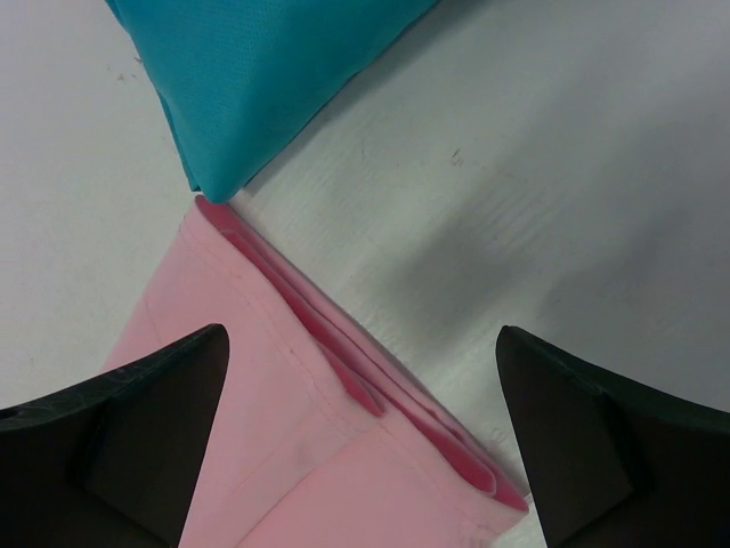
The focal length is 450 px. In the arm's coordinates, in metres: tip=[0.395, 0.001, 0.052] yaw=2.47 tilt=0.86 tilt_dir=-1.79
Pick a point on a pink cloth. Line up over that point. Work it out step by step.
Pink cloth: pixel (333, 453)
Going straight down, the gripper lands at: (407, 304)
Gap right in the image ≈ -0.035 m
Gap up in the image ≈ -0.076 m
Image right, in the arm's axes = (cos(yaw), sin(yaw)) = (cos(2.47), sin(2.47)) = (-0.783, 0.622)
Image up, in the arm's axes = (-sin(yaw), cos(yaw)) = (-0.622, -0.783)
Move = gap right · image right + gap up · image up = -0.035 · (-0.783, 0.622) + (-0.076) · (-0.622, -0.783) = (0.075, 0.038) m
Target = tip + move = (0.395, 0.001) + (0.075, 0.038) = (0.470, 0.039) m
Distance to move = √(0.075² + 0.038²) = 0.084 m
Lined up before the move (within 0.02 m)? 0.084 ≥ 0.02, so no
